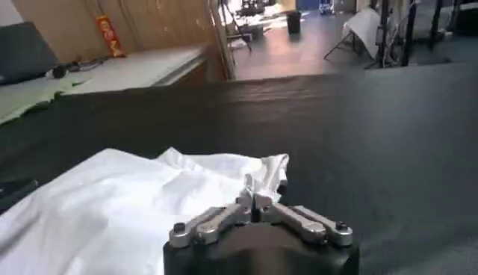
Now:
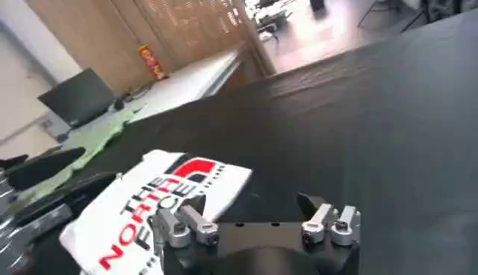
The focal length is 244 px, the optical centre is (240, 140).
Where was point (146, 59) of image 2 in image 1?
[104, 31]
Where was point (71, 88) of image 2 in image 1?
[0, 38]
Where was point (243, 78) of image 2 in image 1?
[204, 77]
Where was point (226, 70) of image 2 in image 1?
[187, 64]
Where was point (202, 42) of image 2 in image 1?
[171, 31]
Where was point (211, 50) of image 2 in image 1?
[178, 41]
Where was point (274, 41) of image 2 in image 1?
[247, 51]
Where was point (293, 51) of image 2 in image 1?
[261, 65]
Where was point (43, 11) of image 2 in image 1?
out of view
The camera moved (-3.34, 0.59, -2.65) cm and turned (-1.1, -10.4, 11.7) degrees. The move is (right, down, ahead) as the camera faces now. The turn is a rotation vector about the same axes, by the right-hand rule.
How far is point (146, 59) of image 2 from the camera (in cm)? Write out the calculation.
In image 1: (104, 31)
Lens distortion: small
Corrected for the turn = (104, 31) rotated by (1.1, 10.4, -11.7) degrees = (139, 58)
Disparity in x = 139 - 146 = -7 px, too small to triangulate
Estimated depth: about 142.5 cm
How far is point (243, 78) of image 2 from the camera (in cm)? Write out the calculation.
In image 1: (204, 77)
Lens distortion: small
Corrected for the turn = (204, 77) rotated by (1.1, 10.4, -11.7) degrees = (236, 77)
Disparity in x = 236 - 243 = -7 px, too small to triangulate
Estimated depth: about 122.4 cm
